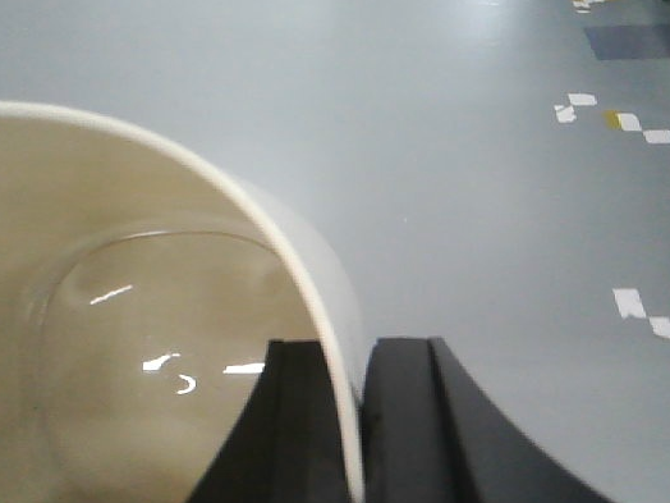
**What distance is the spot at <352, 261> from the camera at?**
135 centimetres

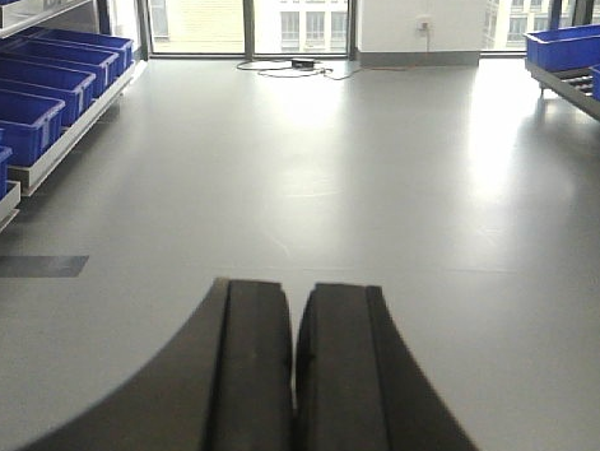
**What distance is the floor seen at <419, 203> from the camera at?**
238 centimetres

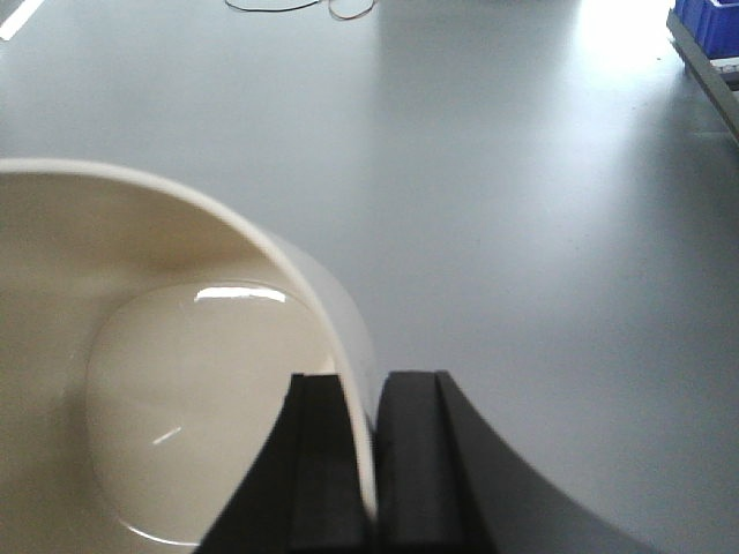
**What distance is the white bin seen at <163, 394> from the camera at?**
17 centimetres

